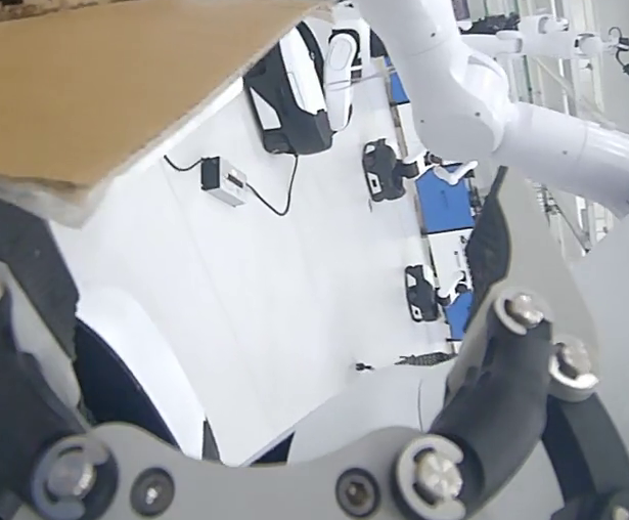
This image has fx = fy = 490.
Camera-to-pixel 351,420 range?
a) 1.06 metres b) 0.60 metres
b

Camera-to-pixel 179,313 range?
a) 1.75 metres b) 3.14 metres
a

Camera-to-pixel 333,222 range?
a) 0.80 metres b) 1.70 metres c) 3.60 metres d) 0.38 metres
c

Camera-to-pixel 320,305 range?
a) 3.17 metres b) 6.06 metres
a

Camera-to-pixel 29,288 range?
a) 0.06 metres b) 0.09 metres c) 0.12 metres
b

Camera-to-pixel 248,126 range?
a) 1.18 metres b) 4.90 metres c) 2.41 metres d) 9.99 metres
c

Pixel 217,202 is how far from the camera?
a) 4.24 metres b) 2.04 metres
b

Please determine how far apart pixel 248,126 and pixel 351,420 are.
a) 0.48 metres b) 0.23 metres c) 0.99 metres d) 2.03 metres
d

